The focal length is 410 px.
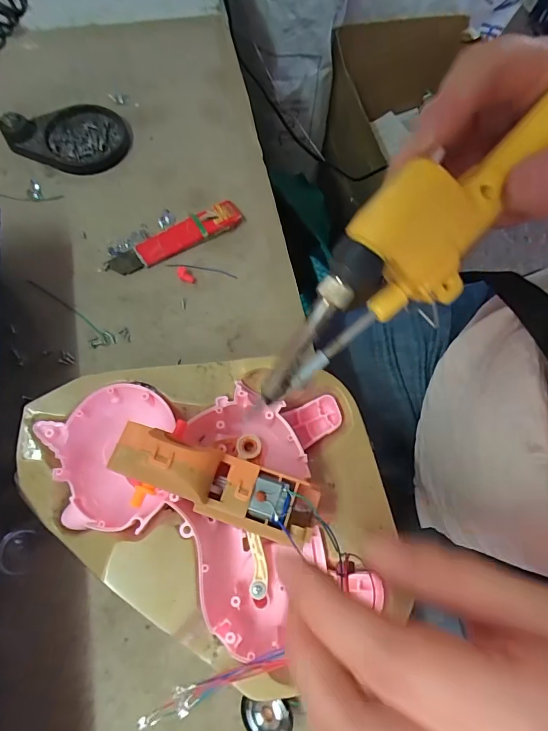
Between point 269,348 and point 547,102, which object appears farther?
point 269,348

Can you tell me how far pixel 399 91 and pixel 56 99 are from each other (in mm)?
710

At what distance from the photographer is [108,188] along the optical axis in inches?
12.73

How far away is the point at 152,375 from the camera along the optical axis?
22.0 cm

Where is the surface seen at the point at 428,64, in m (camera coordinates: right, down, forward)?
(0.289, -0.565, 0.780)

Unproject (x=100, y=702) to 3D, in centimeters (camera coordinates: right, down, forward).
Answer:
(-9.0, 17.5, 20.8)

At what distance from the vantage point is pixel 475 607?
0.120 meters

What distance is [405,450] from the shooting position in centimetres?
36.9

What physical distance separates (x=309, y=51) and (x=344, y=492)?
2.402 ft

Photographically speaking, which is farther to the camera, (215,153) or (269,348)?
(215,153)

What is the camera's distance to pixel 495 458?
252 millimetres

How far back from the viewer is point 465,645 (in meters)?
0.103

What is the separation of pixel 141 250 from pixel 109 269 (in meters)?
0.027

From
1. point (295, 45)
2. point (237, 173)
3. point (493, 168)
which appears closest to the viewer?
point (493, 168)

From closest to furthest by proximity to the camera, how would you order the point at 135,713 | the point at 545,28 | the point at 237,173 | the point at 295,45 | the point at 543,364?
the point at 135,713
the point at 543,364
the point at 237,173
the point at 295,45
the point at 545,28

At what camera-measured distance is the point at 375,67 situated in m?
0.764

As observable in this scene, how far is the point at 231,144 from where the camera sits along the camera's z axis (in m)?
0.348

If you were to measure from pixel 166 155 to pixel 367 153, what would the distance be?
20.99 inches

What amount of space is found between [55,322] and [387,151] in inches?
33.02

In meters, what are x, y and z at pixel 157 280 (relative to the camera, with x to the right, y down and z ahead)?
(-0.085, -0.062, 0.296)

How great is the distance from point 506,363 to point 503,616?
0.192 meters

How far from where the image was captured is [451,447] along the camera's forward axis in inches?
11.07

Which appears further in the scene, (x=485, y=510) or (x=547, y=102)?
(x=485, y=510)
